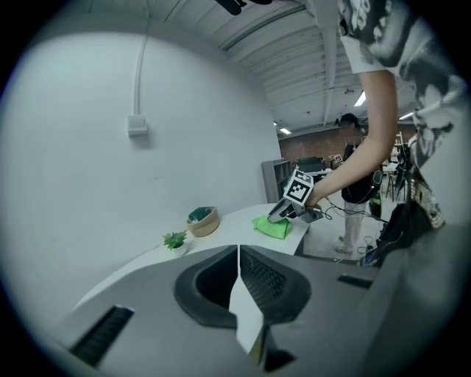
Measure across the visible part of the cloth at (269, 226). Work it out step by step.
Actual size ≈ 14.6 cm
Opposite edges: (253, 224), (290, 230)
Apparent size = √((290 − 253)² + (230 − 224)²) = 37 px
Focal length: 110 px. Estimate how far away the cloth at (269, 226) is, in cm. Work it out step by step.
Distance = focal length × actual size ÷ apparent size = 110 × 14.6 ÷ 37 = 43.4 cm
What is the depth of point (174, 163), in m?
0.54
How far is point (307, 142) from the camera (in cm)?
454.3
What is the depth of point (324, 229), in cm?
158.3
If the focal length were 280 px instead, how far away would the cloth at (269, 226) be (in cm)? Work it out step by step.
Distance = focal length × actual size ÷ apparent size = 280 × 14.6 ÷ 37 = 110.5 cm
